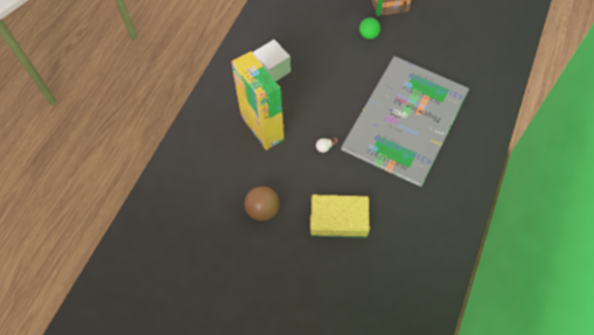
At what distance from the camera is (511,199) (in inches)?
66.92

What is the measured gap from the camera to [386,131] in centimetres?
106.8

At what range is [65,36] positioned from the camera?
2305 mm

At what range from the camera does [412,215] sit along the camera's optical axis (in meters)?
1.002

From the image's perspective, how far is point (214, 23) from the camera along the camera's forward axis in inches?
91.69

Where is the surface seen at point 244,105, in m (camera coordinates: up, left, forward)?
(0.106, 0.089, 1.032)

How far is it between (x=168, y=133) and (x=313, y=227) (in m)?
0.324

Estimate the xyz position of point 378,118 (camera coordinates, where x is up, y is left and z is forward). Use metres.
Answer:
(0.090, -0.151, 1.081)

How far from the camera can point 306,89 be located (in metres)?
1.124

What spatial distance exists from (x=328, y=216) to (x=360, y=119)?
212mm

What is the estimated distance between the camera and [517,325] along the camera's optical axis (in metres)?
1.129

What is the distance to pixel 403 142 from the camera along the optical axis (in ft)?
3.467

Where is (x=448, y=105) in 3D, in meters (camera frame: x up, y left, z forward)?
(0.116, -0.285, 1.092)

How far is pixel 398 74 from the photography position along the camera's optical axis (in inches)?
44.34
